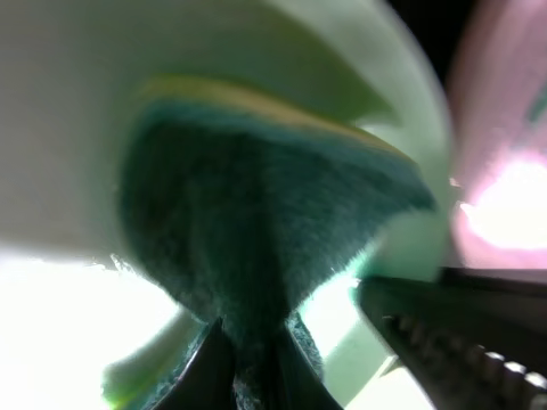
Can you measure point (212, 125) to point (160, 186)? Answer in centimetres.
I get 1.8 centimetres.
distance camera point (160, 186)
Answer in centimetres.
Approximately 8.4 centimetres.
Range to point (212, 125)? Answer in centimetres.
8.1 centimetres or so.
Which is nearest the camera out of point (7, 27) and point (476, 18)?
Should be point (7, 27).
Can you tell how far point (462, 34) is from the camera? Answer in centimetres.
Roughly 10.1 centimetres from the viewpoint.
